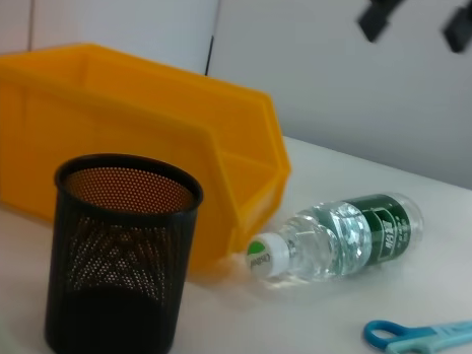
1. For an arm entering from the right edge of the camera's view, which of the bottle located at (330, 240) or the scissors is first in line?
the scissors
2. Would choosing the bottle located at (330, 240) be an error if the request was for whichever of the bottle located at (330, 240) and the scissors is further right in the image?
yes
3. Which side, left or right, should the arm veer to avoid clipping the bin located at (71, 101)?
right
